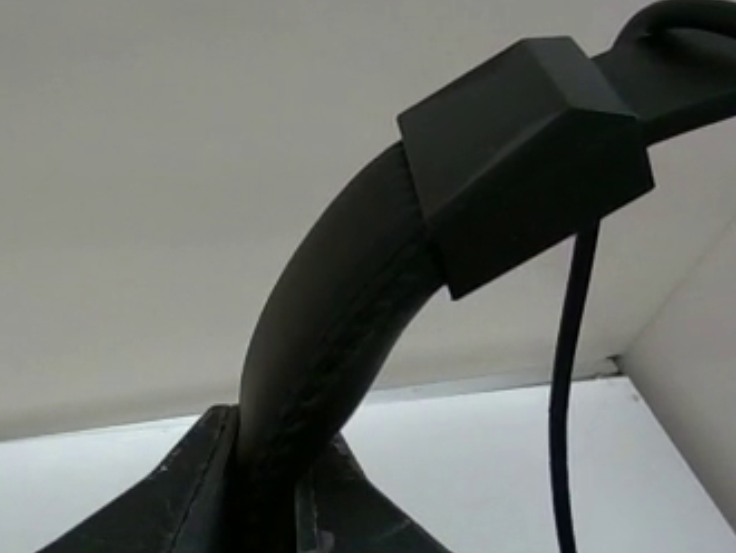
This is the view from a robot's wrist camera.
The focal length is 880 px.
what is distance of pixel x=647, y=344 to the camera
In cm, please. about 109.8 cm
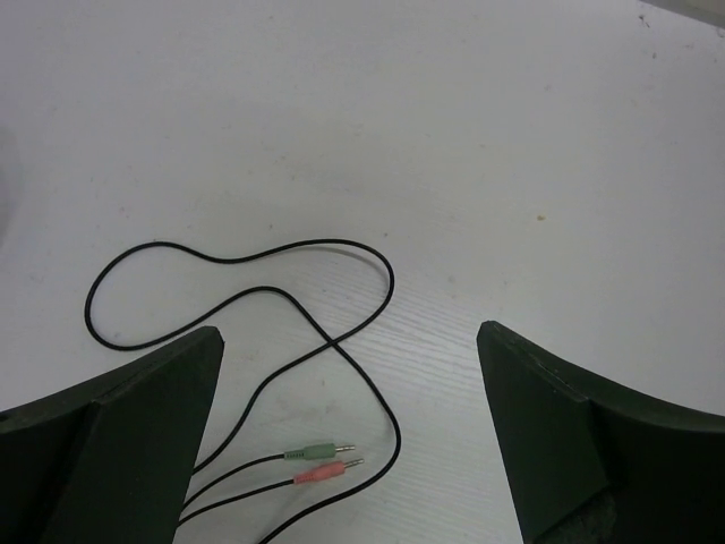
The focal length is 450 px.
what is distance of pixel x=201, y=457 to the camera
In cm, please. about 29.0 cm
